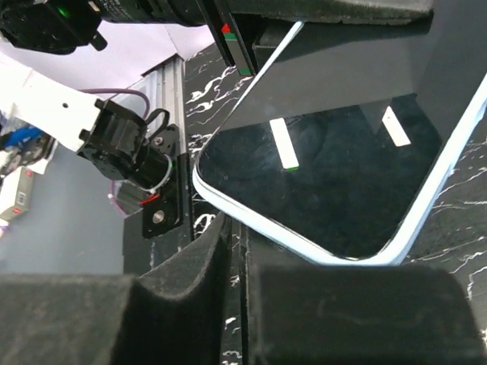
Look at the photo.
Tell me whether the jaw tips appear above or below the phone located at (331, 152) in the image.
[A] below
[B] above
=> A
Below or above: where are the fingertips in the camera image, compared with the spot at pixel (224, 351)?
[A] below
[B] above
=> B
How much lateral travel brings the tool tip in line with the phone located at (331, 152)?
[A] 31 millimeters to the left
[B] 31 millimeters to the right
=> B
